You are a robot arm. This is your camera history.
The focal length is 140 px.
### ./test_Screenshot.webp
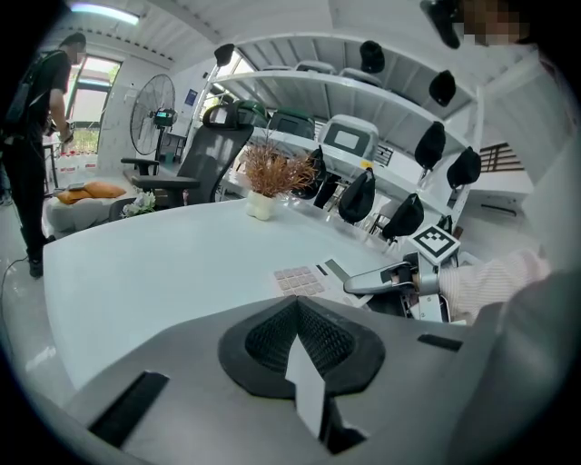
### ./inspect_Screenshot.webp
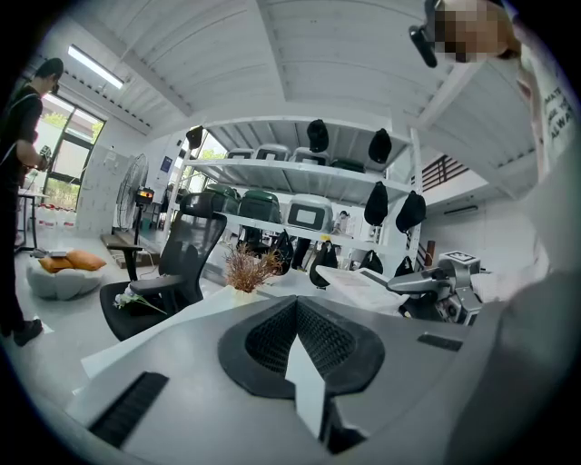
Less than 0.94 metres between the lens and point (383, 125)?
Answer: no
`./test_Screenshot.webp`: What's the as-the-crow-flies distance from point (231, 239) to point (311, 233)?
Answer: About 0.303 metres, straight-line.
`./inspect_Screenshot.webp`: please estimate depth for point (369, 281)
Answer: Point (369, 281) sits about 0.233 metres away.
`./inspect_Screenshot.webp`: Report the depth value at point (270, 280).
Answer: The depth is 0.937 metres.
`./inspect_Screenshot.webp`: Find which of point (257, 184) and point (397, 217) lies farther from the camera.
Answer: My answer is point (257, 184).
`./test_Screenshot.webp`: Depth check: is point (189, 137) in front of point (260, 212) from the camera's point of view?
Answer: no
